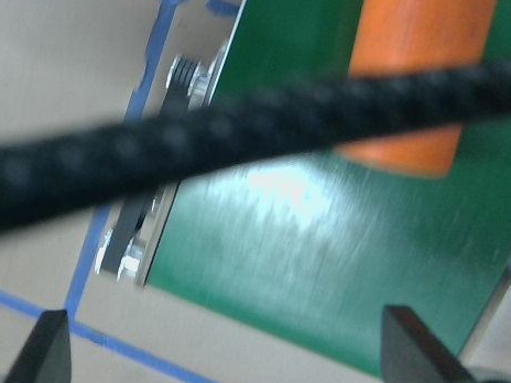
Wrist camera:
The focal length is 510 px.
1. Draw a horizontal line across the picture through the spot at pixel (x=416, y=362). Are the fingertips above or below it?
The fingertips appear above the spot at pixel (x=416, y=362) in the picture.
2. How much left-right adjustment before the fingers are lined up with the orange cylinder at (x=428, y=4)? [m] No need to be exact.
About 0.08 m right.
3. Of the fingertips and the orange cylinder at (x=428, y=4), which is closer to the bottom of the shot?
The fingertips are closer to the bottom edge than the orange cylinder at (x=428, y=4).
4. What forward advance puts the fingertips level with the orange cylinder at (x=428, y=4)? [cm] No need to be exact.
I'd say 5 cm.
